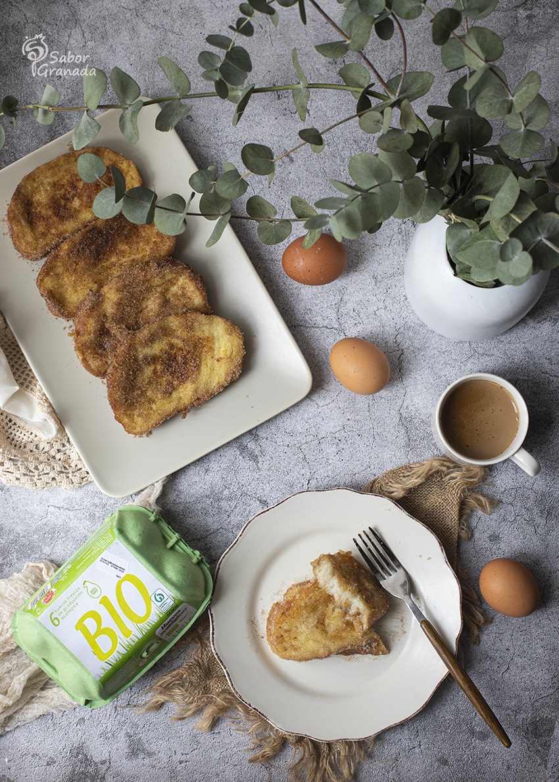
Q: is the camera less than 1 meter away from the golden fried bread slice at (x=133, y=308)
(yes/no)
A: yes
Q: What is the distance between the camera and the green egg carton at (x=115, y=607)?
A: 64.9 centimeters.
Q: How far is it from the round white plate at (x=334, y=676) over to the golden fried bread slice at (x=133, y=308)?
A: 35.6 centimeters
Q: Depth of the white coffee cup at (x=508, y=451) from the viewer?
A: It's 64.9 centimeters away.
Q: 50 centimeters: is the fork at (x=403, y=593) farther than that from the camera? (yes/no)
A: yes
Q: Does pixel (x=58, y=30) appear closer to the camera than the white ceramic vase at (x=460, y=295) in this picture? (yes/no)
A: no
